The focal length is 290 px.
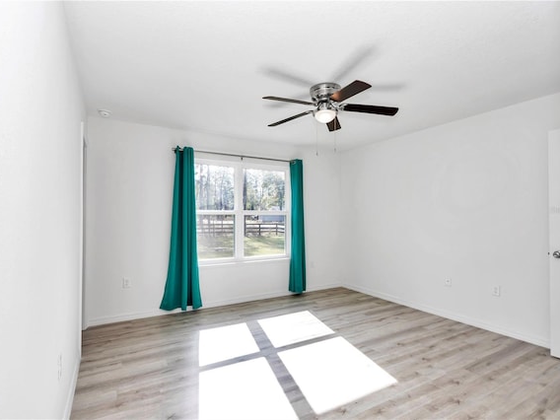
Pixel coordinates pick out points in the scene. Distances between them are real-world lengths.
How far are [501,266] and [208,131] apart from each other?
13.2 feet

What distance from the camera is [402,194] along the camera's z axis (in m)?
4.50

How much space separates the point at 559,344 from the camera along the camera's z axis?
9.31ft

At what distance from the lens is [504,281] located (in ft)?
11.1

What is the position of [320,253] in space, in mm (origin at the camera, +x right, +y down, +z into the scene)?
(735, 798, 5334)

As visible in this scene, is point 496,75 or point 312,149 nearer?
point 496,75

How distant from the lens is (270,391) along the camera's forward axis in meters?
2.24

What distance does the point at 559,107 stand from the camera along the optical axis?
3008 millimetres

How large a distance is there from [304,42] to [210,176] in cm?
270

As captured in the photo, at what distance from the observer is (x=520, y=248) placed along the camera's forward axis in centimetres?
328

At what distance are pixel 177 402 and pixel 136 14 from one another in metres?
2.61

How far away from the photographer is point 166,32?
1908 millimetres

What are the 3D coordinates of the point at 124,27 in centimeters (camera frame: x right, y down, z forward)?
(-100, -118, 185)

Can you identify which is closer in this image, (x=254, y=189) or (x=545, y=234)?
(x=545, y=234)

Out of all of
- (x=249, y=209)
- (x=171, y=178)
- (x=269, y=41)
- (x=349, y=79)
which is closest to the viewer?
(x=269, y=41)

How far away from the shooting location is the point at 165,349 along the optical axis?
2.90 metres

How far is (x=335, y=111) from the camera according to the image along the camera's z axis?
2597 mm

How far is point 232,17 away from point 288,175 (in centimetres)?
336

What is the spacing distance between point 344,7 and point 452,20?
0.72 meters

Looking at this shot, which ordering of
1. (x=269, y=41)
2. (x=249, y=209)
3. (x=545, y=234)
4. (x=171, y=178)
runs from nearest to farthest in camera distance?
(x=269, y=41), (x=545, y=234), (x=171, y=178), (x=249, y=209)

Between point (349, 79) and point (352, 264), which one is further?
point (352, 264)

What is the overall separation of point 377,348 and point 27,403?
281cm

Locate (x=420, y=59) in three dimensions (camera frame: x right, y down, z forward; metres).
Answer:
(1.09, -1.17, 2.32)
